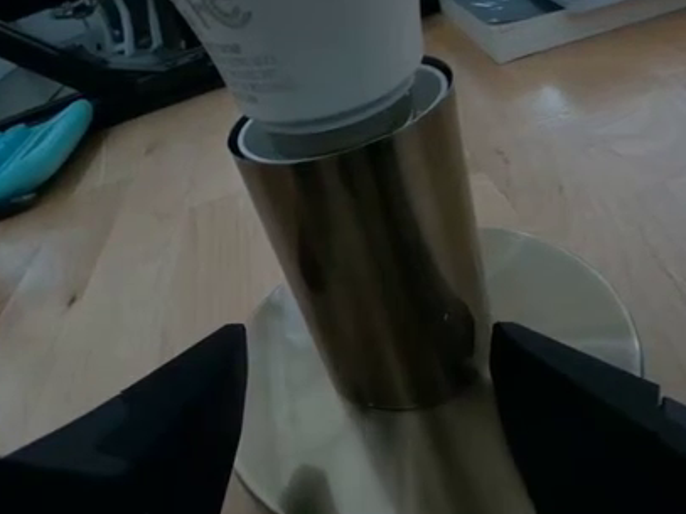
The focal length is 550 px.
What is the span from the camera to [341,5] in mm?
70

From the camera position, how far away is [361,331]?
110 mm

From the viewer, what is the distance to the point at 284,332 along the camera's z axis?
0.158 meters

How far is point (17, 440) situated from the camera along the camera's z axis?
0.544 ft

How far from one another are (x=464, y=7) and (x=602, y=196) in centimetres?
20.4

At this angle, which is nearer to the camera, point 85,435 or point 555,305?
point 85,435

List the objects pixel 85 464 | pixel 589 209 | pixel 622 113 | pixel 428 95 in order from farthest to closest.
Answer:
pixel 622 113, pixel 589 209, pixel 428 95, pixel 85 464

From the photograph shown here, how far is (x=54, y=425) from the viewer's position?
167 mm

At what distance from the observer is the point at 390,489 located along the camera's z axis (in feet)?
0.366

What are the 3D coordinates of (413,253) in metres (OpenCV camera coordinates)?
(0.012, -0.001, 0.099)

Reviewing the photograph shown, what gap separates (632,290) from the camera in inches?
5.81

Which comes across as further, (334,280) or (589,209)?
(589,209)

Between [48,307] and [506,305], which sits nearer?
[506,305]

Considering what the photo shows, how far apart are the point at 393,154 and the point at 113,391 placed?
0.132 metres

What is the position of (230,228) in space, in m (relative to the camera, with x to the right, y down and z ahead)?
(-0.049, -0.012, 0.236)

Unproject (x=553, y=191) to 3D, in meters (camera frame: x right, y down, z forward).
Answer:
(0.072, -0.022, 0.192)

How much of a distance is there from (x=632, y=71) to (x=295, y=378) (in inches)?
8.00

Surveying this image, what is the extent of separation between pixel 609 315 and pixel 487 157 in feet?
0.341

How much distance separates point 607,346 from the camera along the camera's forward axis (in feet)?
0.411

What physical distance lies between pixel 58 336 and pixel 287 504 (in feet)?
0.447

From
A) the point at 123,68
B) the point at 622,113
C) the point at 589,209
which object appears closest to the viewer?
the point at 589,209

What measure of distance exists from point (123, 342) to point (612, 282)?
15.7 cm

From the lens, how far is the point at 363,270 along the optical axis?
0.328 feet
